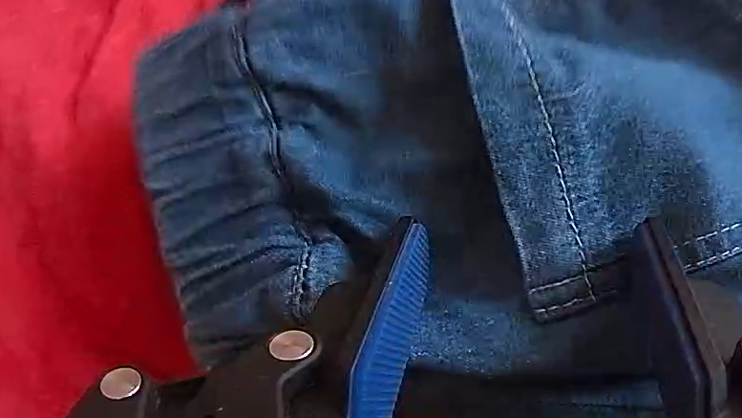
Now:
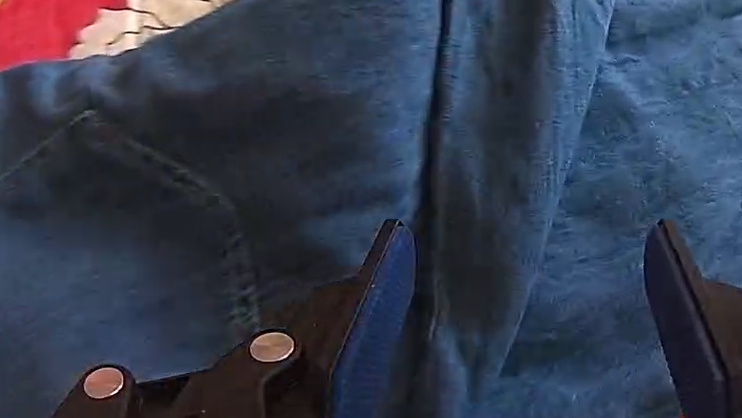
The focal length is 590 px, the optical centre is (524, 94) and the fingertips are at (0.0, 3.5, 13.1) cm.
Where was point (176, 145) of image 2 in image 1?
out of view
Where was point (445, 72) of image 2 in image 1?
out of view
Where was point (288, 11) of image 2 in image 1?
out of view
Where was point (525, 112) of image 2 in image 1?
out of view
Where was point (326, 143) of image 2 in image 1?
out of view
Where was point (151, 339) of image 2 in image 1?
[740, 143]
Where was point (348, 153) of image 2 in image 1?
out of view
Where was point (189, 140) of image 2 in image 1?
out of view
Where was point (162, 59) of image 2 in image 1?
out of view
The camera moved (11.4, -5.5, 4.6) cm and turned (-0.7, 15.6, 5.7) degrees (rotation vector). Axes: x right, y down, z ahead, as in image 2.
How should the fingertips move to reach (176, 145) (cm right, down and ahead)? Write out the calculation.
In image 1: out of view, so can't triangulate
Depth ≈ 13.8 cm
Right of the camera ≈ -9.4 cm
Down from the camera ≈ 1.4 cm
From the fingertips = (right, down, depth) - fingertips = (-9.4, 1.4, 13.8) - (0.0, 3.5, 13.1) = (-9.4, -2.1, 0.7) cm
Between the fingers? no
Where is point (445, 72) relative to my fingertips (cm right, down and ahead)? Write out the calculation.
In image 1: out of view, so can't triangulate
Depth ≈ 17.7 cm
Right of the camera = (x - centre x) × depth / focal length = (445 - 524) × 17.7 / 590 = -2.4 cm
Down from the camera = (y - centre y) × depth / focal length = (72 - 94) × 17.7 / 590 = -0.7 cm
From the fingertips = (right, down, depth) - fingertips = (-2.4, -0.7, 17.7) - (0.0, 3.5, 13.1) = (-2.4, -4.2, 4.6) cm
Between the fingers? no
